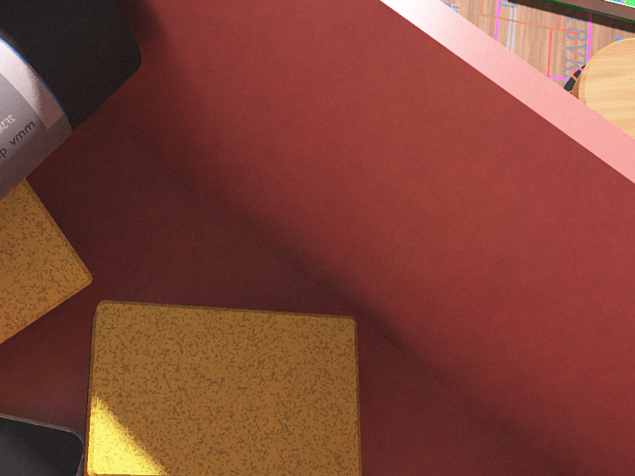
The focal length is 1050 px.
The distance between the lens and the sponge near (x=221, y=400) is 17 inches.
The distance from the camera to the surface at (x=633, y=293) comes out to 13 inches.
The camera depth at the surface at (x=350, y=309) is 20 inches.
